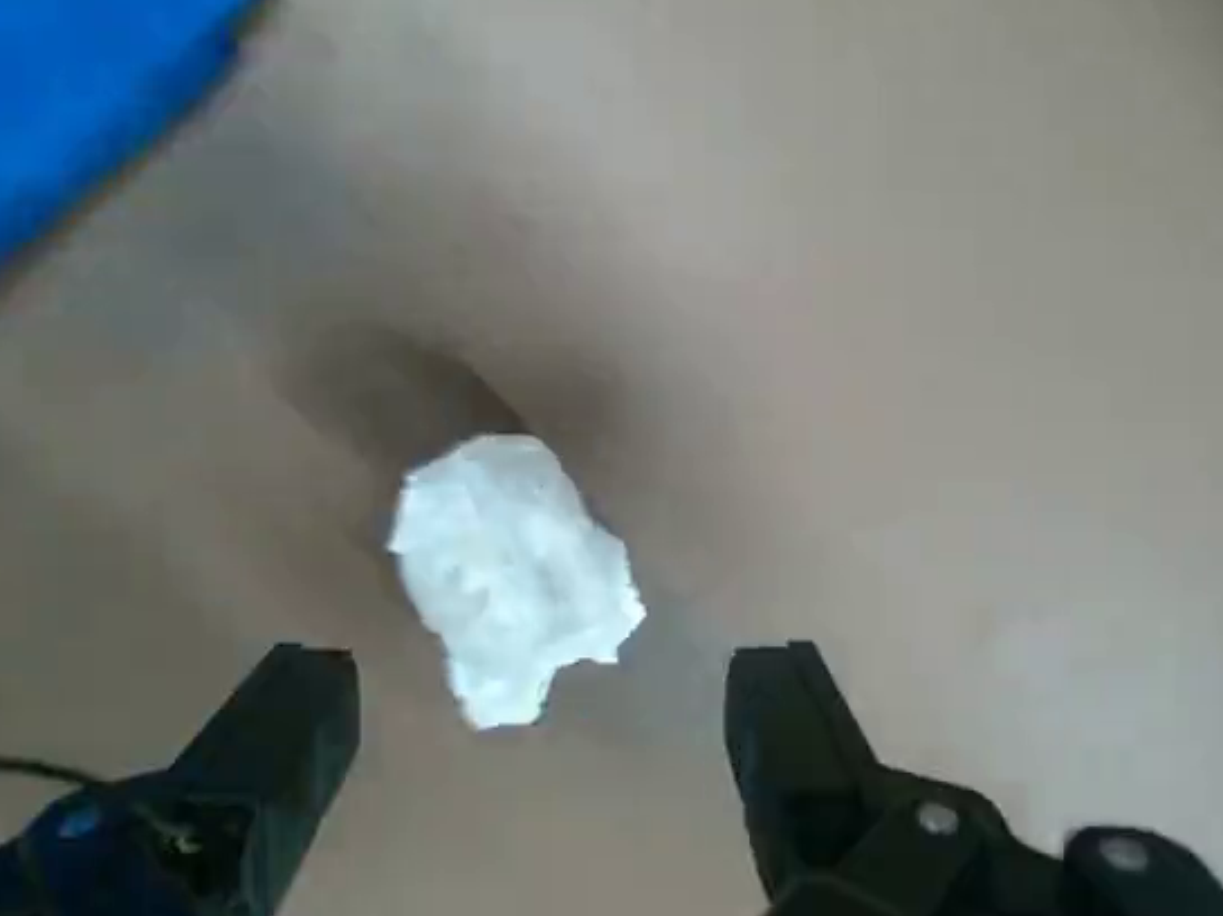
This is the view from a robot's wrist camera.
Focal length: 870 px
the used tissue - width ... 6.2 cm
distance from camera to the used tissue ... 26.0 cm
